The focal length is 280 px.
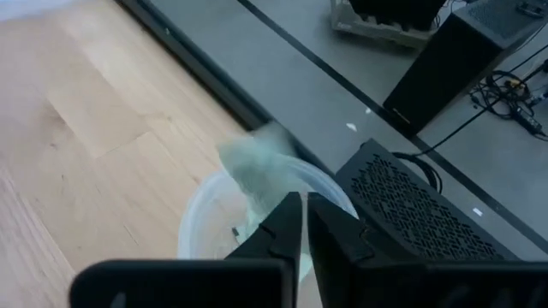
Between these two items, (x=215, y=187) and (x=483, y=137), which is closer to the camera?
(x=215, y=187)

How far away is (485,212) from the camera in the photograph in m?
1.31

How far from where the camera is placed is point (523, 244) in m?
1.26

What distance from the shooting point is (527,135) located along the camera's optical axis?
1.67 meters

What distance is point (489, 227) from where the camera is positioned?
50.21 inches

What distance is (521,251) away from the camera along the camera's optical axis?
1239mm

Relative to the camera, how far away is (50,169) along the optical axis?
0.20 metres

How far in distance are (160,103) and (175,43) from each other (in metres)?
0.07

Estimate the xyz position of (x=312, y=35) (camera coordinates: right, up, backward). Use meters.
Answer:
(0.236, 0.773, -1.776)

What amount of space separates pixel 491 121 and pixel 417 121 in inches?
25.09

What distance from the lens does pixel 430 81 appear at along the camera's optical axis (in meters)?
1.27

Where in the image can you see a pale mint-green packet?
[255,162]

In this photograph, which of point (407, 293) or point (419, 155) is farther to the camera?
point (419, 155)

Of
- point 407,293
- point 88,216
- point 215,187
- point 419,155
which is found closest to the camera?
point 407,293

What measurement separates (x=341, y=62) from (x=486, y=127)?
95.0 centimetres

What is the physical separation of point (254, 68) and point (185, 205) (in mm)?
1413

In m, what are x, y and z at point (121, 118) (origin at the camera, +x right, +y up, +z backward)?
(-0.130, 0.031, -0.232)

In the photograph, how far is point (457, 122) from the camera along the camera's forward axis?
5.264 ft
